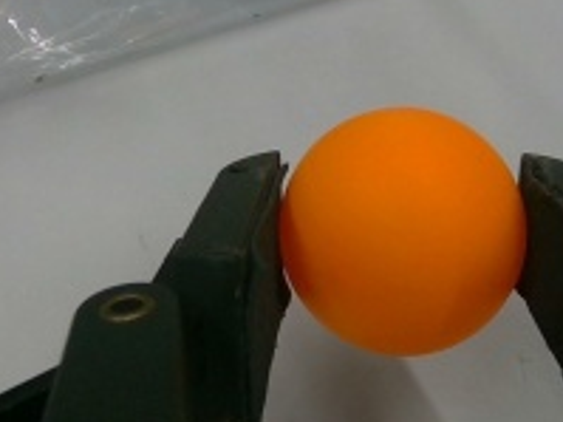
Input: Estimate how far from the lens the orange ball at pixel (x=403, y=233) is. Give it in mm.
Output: 71 mm.
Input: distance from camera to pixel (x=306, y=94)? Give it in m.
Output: 0.174 m.
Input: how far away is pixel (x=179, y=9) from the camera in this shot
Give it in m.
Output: 0.190 m.
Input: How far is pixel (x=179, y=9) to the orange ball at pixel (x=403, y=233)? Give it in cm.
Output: 14.4 cm.
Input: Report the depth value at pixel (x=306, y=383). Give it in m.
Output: 0.135 m.
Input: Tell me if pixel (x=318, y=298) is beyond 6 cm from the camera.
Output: Yes.
